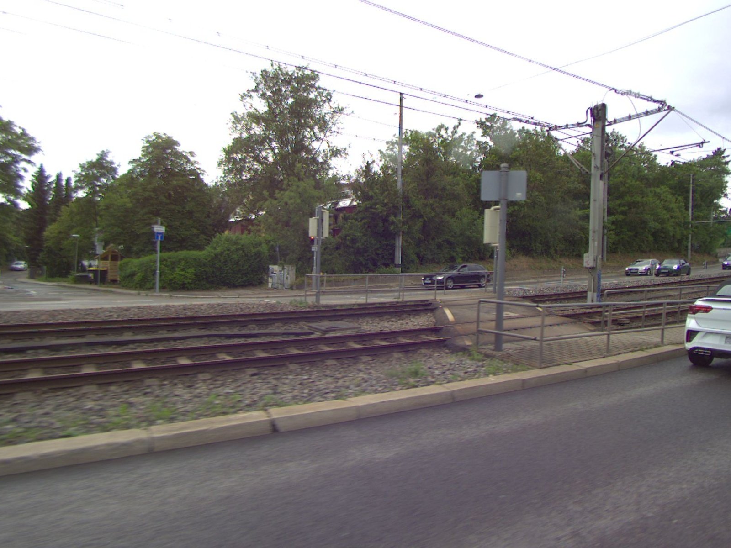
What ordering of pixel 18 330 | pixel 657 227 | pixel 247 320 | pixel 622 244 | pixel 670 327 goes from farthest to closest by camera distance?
pixel 657 227 → pixel 622 244 → pixel 247 320 → pixel 18 330 → pixel 670 327

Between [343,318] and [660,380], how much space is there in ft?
21.0

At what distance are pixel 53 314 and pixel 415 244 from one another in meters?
24.9

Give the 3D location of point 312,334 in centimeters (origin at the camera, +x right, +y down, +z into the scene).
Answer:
(-106, 116, 889)

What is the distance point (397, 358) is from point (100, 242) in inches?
1300

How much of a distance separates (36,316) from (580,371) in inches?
449

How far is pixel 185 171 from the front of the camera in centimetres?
3675

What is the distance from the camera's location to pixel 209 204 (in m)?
41.5

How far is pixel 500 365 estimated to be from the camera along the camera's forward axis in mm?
6532

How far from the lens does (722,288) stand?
21.3 ft

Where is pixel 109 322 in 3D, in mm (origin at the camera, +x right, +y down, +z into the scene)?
(-5893, 1067, 10237)

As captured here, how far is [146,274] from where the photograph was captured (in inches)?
1079

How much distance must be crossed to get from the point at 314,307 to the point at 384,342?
18.7ft

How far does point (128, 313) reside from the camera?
10687 mm

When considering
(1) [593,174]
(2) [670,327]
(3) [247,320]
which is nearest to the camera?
(2) [670,327]

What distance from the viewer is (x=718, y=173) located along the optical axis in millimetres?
73881

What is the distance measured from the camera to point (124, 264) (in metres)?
29.9

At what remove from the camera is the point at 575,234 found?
42.6 meters

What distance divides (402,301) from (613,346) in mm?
7892

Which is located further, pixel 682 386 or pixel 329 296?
pixel 329 296

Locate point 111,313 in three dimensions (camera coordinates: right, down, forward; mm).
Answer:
(-6342, 937, 11115)

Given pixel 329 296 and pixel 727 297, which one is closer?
pixel 727 297

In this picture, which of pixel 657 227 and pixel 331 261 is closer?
pixel 331 261
